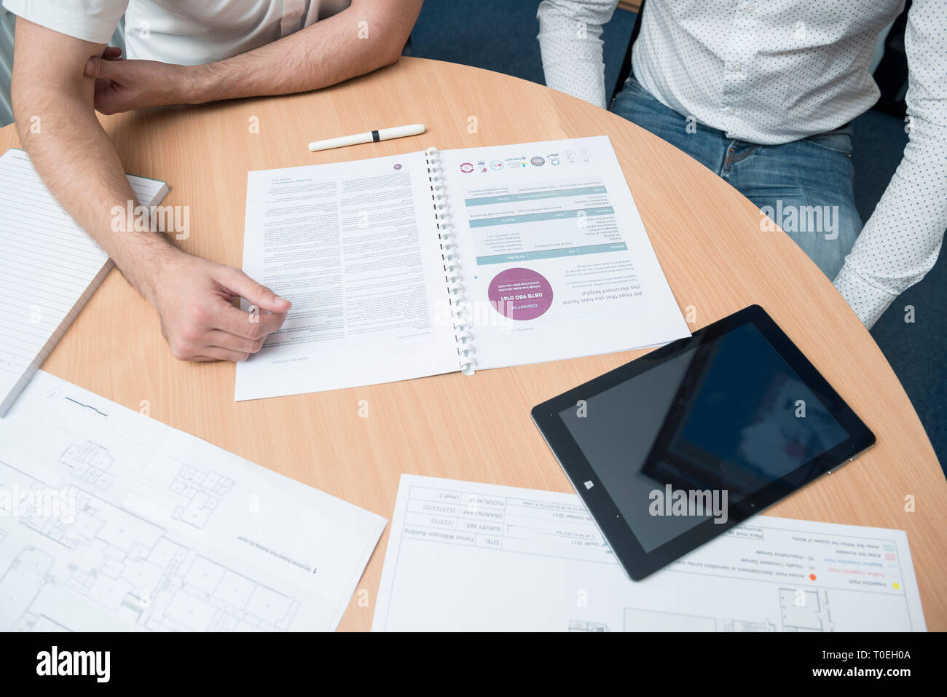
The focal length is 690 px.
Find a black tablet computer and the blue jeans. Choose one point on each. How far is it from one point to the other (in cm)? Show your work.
Black tablet computer: pixel (697, 438), depth ≈ 61.1 cm
Blue jeans: pixel (769, 174), depth ≈ 99.8 cm
Gap across the image ≈ 40.3 cm
Depth gap = 99.8 - 61.1 = 38.7 cm
Total distance = sqrt(gap across the image^2 + depth gap^2) = sqrt(40.3^2 + 38.7^2) = 55.9 cm
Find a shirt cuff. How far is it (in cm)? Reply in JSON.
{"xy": [862, 296], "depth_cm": 87.0}
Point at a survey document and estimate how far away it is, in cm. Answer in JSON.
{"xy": [592, 592], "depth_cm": 55.4}
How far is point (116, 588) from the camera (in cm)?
56.0
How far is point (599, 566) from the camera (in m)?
0.564
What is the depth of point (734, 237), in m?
0.740
